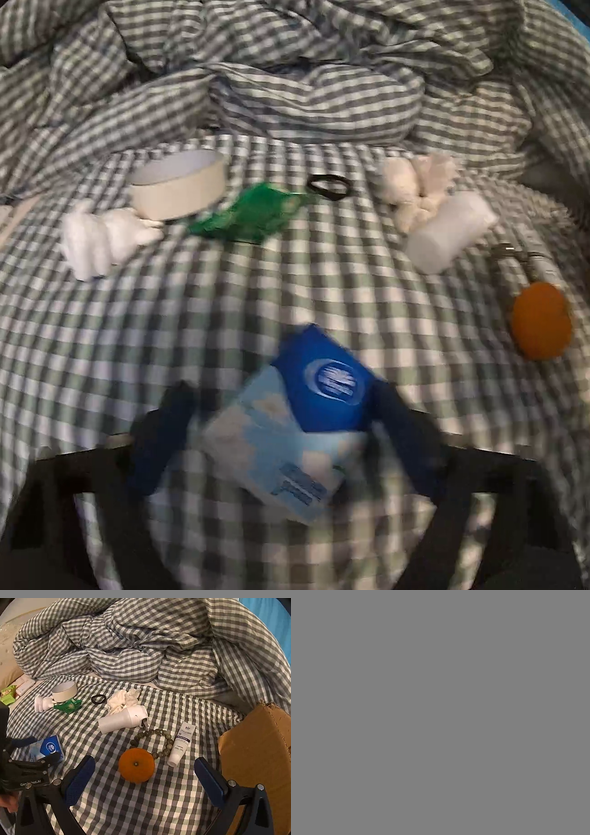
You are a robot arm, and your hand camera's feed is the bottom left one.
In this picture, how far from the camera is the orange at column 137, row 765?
0.161 m
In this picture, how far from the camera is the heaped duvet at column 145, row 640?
0.283 m
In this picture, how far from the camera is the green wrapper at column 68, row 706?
0.239 m
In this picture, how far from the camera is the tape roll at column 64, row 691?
0.275 m
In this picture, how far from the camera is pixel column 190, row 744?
0.232 m
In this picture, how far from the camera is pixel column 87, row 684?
0.353 m
